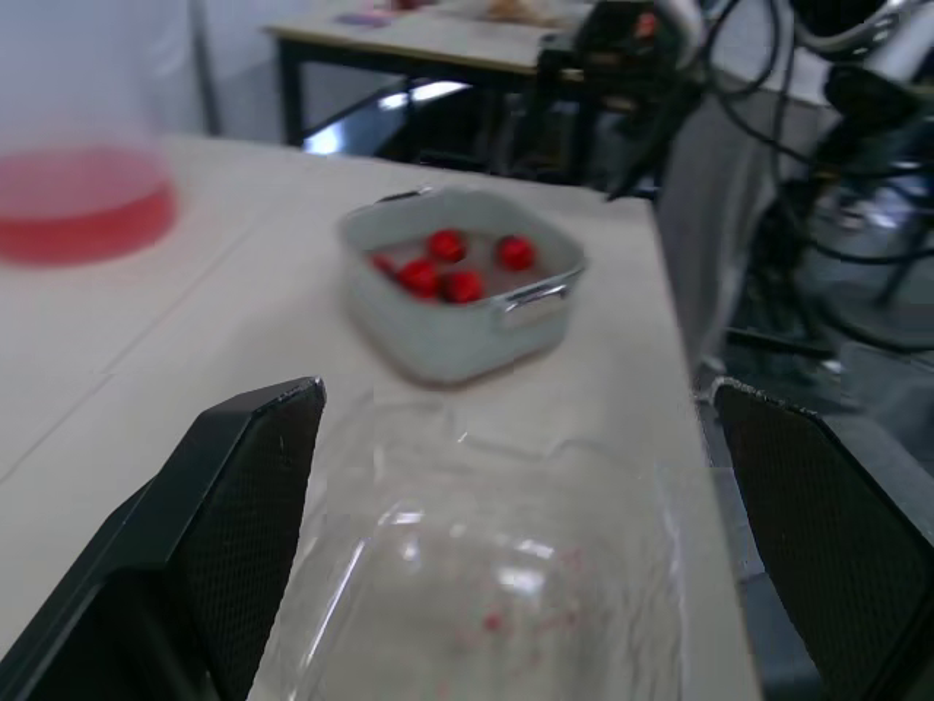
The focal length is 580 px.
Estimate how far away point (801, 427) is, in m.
0.08
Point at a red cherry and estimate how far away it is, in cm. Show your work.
Position in the image: (445, 244)
Edge pixels: (428, 246), (466, 246)
Size in pixels = 466 - 428 = 38 px
Physical size ≈ 3.0 cm
Depth = focal length · physical size / size in pixels = 580 · 3.0 / 38 = 45.8 cm
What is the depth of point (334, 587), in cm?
27.2
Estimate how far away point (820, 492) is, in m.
0.07
